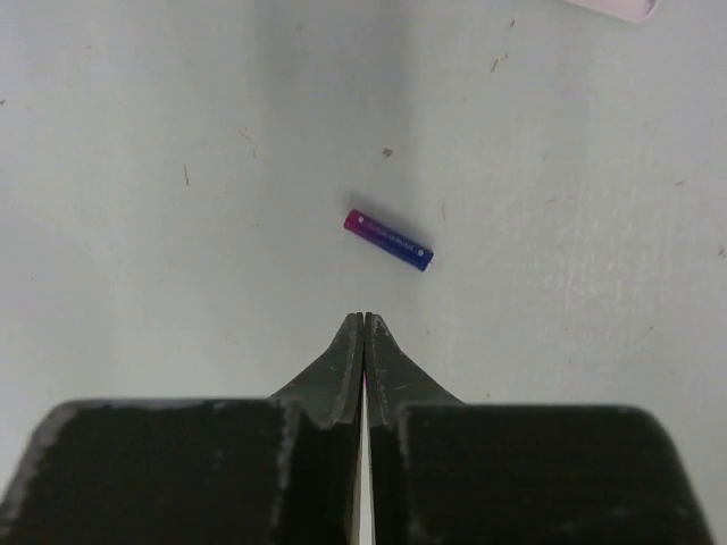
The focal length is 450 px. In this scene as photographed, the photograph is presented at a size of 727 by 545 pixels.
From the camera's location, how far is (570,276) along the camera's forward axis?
7.65 inches

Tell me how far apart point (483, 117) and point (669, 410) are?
155 millimetres

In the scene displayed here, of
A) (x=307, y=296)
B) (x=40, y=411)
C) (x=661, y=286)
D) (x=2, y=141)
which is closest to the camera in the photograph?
(x=661, y=286)

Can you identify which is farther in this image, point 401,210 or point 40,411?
point 40,411

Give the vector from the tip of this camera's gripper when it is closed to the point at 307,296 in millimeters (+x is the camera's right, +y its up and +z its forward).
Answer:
(-30, 6, 76)

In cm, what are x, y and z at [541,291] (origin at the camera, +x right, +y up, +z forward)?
(7.7, -0.7, 19.9)

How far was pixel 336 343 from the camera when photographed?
0.114 m

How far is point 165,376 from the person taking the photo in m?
0.258

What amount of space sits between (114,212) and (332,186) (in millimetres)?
126

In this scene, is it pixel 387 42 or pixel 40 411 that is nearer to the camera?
pixel 387 42

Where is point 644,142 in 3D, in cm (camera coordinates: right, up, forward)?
(11.1, 5.4, 17.6)

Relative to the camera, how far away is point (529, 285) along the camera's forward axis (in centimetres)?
19.9

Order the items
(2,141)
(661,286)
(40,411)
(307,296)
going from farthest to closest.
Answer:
(40,411) → (2,141) → (307,296) → (661,286)

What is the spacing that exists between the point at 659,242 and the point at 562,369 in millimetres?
69

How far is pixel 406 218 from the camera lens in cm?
20.5

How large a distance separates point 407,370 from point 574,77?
0.149 metres

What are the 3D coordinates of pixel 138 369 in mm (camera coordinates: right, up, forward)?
(-137, -56, 262)

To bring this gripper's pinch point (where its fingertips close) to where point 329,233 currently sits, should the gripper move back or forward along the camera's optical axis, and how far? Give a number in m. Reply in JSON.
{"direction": "forward", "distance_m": 0.066}

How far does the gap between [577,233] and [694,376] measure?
0.268 ft

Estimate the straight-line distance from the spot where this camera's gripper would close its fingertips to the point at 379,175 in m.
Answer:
0.083

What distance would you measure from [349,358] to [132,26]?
0.211 m

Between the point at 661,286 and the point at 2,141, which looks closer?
the point at 661,286

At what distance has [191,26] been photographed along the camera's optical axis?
0.208 meters

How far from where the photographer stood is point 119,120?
22.7cm

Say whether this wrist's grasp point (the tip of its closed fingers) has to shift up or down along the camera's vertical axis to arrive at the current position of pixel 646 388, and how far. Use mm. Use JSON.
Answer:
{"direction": "down", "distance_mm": 34}

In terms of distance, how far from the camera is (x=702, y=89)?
0.168 meters

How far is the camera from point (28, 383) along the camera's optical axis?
11.24 inches
